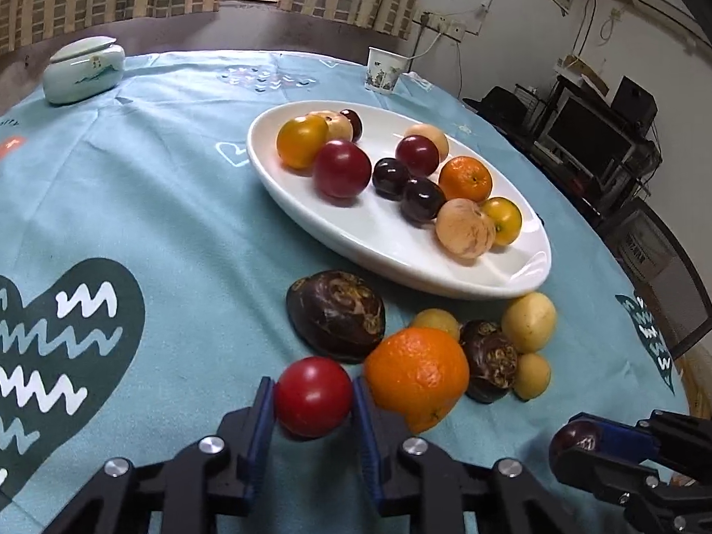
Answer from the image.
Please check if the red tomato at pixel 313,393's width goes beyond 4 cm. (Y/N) N
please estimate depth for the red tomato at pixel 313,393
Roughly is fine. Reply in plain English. Looks like 11 cm.
